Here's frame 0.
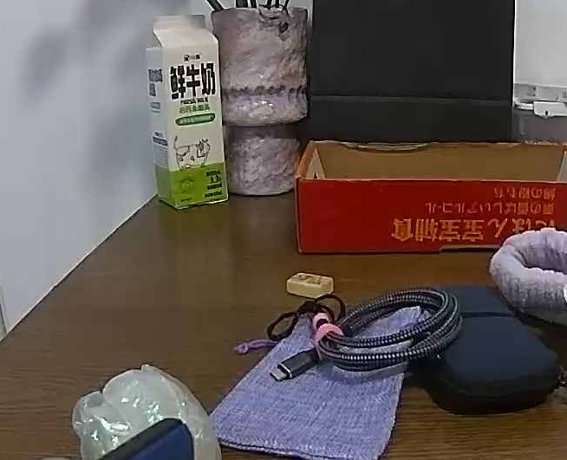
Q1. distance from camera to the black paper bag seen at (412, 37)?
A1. 756mm

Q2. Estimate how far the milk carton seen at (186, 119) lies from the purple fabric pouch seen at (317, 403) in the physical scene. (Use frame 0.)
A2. 490mm

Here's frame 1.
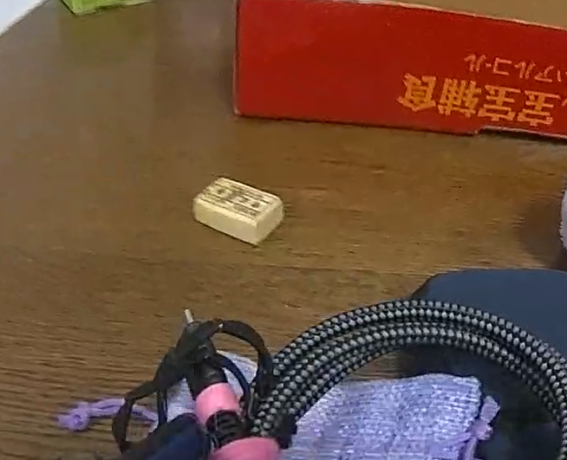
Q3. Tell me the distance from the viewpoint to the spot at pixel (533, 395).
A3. 145mm

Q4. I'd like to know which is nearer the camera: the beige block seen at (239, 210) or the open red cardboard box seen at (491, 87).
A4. the beige block

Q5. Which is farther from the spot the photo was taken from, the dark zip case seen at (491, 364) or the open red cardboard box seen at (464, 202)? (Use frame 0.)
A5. the open red cardboard box

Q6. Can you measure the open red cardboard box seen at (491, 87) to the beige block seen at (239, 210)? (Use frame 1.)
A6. 151mm

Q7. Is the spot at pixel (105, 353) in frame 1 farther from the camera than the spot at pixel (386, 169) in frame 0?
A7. no

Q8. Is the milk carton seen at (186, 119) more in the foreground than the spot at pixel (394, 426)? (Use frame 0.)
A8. no

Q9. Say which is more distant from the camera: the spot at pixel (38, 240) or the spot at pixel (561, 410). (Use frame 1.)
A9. the spot at pixel (38, 240)

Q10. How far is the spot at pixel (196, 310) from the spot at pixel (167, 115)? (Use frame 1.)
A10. 153mm

